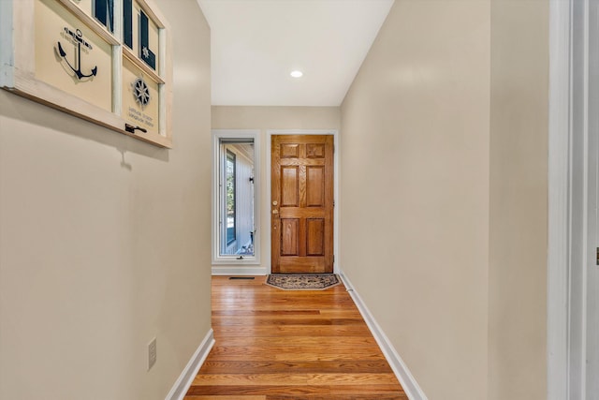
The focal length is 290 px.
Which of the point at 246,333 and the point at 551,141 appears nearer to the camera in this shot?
the point at 551,141

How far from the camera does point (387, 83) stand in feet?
6.68

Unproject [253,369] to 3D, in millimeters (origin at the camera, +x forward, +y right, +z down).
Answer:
(1889, -303, 1106)

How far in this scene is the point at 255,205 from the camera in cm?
416

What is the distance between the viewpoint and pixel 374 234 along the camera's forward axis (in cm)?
242

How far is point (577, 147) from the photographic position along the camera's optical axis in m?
0.75

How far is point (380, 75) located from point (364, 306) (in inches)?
79.2

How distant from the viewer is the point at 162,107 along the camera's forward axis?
1.37m

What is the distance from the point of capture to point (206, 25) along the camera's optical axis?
6.84ft

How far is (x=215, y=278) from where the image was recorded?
395 centimetres

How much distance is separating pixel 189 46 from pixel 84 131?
3.74 feet

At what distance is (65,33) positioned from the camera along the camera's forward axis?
0.80 metres

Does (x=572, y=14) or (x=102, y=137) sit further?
(x=102, y=137)

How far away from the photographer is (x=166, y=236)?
145 cm

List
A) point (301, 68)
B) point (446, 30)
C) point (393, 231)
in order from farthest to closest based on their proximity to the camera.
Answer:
1. point (301, 68)
2. point (393, 231)
3. point (446, 30)

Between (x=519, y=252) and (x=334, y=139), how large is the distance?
3.46 m

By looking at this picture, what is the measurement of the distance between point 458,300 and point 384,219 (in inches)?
40.2

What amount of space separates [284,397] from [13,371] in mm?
1335

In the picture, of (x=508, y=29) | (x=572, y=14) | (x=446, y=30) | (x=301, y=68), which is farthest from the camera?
(x=301, y=68)

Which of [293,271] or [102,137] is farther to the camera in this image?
[293,271]

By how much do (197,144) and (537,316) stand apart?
187 centimetres

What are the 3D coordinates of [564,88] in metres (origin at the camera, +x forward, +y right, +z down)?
(0.77, 0.70, -0.30)

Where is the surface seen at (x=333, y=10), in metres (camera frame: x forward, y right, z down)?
(2.00, 0.24, -1.30)
